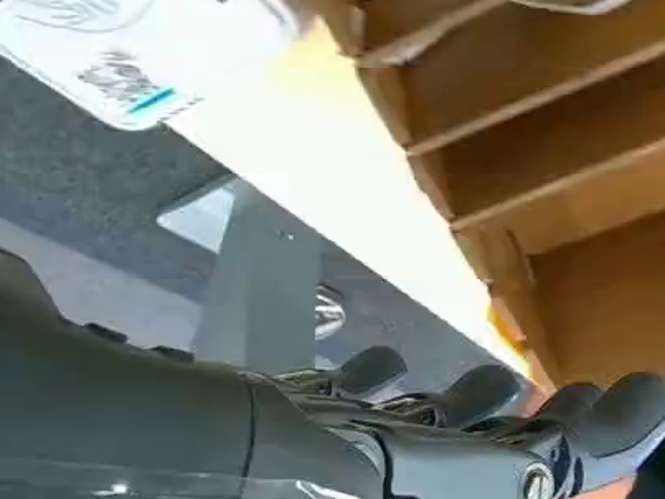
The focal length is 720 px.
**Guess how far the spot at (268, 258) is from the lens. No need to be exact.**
57 inches

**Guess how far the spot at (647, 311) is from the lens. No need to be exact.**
9 inches

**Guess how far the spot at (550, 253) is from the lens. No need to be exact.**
10 inches

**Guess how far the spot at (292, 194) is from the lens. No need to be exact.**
14 inches

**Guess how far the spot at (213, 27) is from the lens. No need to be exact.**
9 inches

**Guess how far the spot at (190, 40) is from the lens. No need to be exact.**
9 inches

